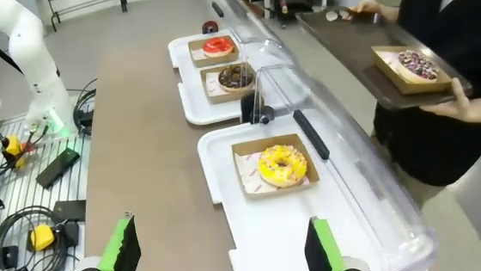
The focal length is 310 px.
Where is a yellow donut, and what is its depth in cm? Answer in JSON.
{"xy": [281, 164], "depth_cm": 60.2}
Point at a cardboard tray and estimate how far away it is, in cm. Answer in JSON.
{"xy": [256, 146], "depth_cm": 63.8}
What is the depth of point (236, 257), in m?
0.465
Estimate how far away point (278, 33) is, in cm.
290.6
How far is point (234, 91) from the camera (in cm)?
78.3
